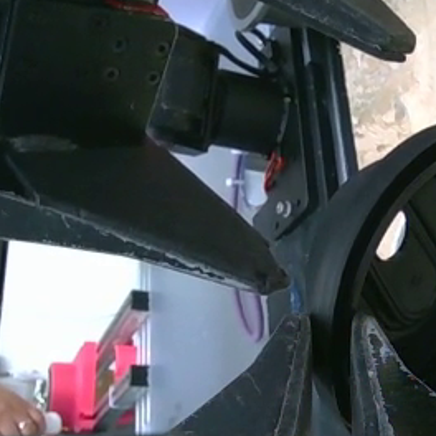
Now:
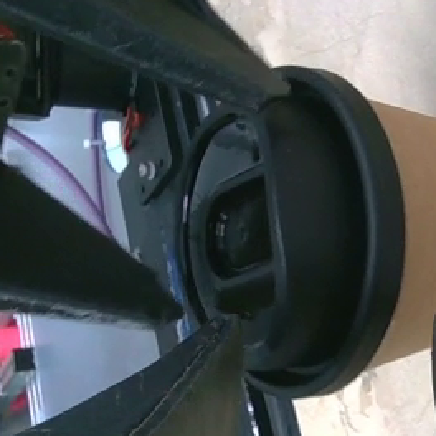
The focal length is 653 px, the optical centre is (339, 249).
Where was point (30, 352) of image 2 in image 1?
[145, 370]
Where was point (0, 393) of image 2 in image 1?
[112, 406]
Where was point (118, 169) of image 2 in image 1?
[255, 206]
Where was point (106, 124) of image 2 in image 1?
[249, 172]
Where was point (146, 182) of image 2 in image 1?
[281, 219]
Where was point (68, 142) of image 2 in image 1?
[214, 179]
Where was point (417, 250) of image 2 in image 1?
moved
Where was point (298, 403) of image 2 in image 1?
hidden
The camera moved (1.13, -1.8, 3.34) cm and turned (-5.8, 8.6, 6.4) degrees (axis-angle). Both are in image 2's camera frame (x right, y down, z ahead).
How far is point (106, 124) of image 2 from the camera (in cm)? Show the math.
Match in image 1: (249, 172)
Lens distortion: small
Without the rotation = (249, 172) rotated by (5.8, -8.6, -6.4) degrees = (132, 117)
Disparity in x = 132 - 106 = 26 px
Pixels from centre = 132 - 339 = -207 px
Depth = (focal length × move right - pixels from centre × move ahead) / disparity = (653 × 1.13 - (-207) × 3.34) / 26 = (737.89 - (-691.38)) / 26 = 1429.27 / 26 = 55.0 cm
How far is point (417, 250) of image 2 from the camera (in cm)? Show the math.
Match in image 1: it moved, so can't triangulate
Depth by eye ≈ 15.3 cm
